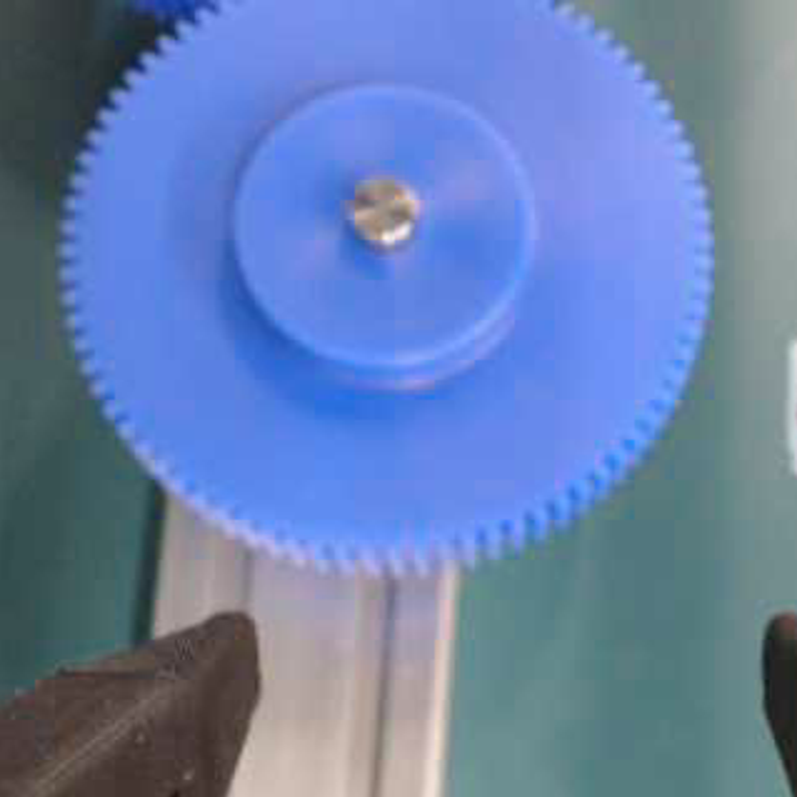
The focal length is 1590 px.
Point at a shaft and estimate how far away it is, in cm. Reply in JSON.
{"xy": [383, 208], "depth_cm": 28.7}
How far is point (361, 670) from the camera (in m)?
0.34
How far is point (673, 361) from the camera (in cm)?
30.0
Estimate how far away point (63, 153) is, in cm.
38.0
